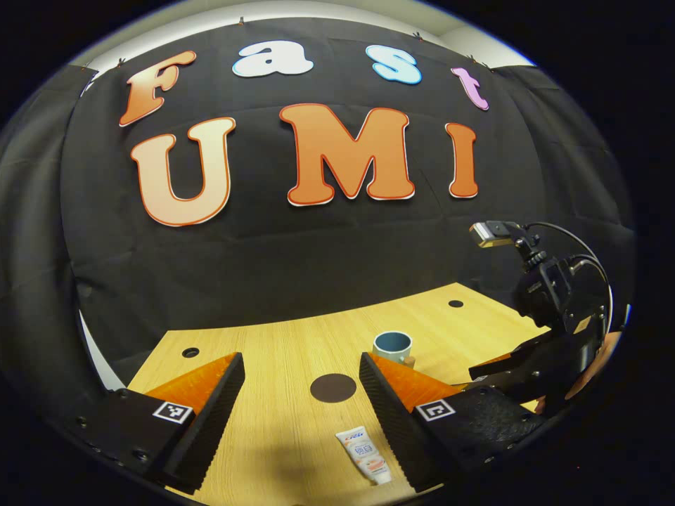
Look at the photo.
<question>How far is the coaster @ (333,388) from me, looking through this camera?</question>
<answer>39.4 cm</answer>
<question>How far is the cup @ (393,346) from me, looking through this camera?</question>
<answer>43.6 cm</answer>
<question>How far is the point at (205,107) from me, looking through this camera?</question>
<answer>42.1 cm</answer>
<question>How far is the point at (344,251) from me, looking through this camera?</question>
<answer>63.9 cm</answer>
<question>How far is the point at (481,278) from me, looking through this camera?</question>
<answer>82.2 cm</answer>
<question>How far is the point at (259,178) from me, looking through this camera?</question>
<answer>52.2 cm</answer>
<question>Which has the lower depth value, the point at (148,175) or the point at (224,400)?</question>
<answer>The point at (224,400)</answer>
